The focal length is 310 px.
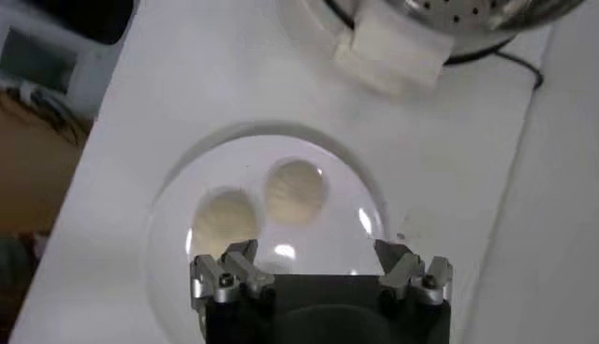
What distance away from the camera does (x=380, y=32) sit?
247mm

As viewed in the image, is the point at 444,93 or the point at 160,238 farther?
the point at 444,93

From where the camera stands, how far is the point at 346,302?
14.5 cm

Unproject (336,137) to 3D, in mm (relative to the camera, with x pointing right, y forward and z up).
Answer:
(48, 443, 54)

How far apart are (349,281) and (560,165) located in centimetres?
43.9

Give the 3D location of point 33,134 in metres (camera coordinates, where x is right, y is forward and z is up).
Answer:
(-0.902, 1.029, 0.139)

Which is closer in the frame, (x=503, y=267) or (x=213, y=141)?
(x=213, y=141)

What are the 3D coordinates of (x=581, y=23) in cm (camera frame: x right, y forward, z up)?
(43.9, 48.7, 23.9)

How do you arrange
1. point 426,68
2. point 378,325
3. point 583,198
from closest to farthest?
point 378,325, point 426,68, point 583,198

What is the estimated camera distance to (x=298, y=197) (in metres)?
0.43

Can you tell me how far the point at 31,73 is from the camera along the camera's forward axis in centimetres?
84.7

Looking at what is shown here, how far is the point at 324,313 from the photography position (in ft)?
0.45

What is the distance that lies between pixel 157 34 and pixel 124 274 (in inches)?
12.23

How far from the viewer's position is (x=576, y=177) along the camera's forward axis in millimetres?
407

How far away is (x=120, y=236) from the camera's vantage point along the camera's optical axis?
1.273 feet

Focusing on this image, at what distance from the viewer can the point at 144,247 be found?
39.1 centimetres

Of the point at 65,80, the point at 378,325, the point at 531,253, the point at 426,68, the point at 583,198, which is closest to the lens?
the point at 378,325

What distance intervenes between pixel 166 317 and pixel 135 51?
337 mm

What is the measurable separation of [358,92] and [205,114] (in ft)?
0.71

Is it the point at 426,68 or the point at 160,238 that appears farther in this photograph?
the point at 160,238

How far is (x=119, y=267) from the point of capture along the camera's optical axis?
38.8cm

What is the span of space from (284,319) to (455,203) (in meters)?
0.42

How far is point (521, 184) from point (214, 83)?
48.4cm
